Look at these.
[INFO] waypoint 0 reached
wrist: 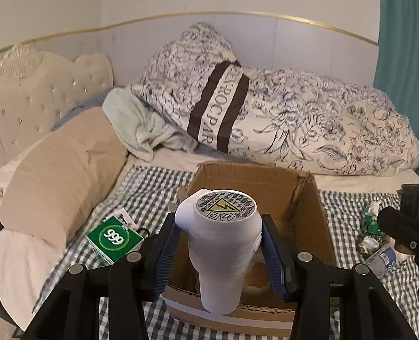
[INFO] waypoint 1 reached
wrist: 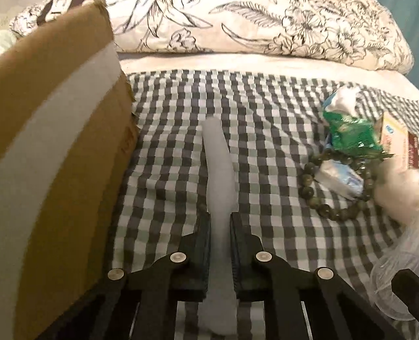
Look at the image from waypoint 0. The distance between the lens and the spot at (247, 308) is 17.1 centimeters.
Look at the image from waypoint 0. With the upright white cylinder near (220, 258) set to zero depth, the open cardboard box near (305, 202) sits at 27.1 centimeters.
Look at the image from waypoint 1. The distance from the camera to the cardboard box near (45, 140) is 7.2 centimeters.
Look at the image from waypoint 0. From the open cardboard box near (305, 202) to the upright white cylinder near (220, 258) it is 32.8 centimeters.
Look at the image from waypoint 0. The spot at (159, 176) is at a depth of 60.0 centimeters.
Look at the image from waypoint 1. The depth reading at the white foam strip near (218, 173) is 15.1 centimeters.
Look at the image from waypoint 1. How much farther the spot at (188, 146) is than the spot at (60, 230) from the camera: 12.7 centimeters.
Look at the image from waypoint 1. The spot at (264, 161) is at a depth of 19.4 centimeters.
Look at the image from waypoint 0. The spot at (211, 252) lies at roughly 9.7 centimeters from the camera.
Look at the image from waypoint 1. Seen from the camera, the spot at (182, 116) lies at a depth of 23.4 centimeters.
